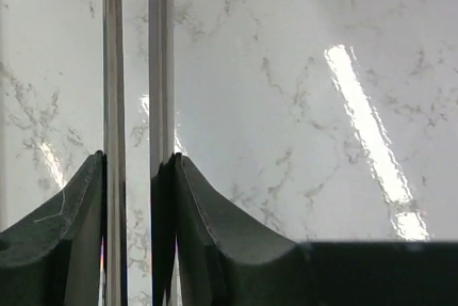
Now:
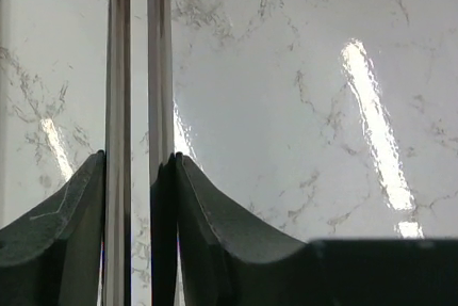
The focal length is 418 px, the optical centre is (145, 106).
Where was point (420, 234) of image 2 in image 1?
[386, 199]
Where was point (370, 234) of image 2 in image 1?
[343, 201]
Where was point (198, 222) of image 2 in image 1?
on the gripper
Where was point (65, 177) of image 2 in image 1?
[63, 178]
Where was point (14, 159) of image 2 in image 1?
[13, 165]
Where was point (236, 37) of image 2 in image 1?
[207, 33]
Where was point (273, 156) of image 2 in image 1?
[249, 138]
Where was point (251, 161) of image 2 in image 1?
[231, 145]
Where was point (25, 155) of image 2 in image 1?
[23, 160]
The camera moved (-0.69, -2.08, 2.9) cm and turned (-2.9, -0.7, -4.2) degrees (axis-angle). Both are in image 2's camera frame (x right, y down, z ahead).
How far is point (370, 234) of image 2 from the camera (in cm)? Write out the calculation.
Same point in image 1: (343, 201)
Lens distortion: small
Without the rotation = (343, 201) rotated by (2.9, 0.7, 4.2) degrees = (340, 194)
Parallax in y = 194 - 234 = -40 px
Pixels from centre = 194 - 106 = 88 px
Depth = (focal length × move down - pixels from centre × move ahead) / parallax = (418 × (-2.08) - 88 × 2.9) / (-40) = (-869.44 - 255.2) / (-40) = -1124.64 / (-40) = 28.1 cm
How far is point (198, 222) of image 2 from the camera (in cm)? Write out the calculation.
Same point in image 1: it moves with the camera, so can't triangulate
Estimated depth ≈ 8.8 cm
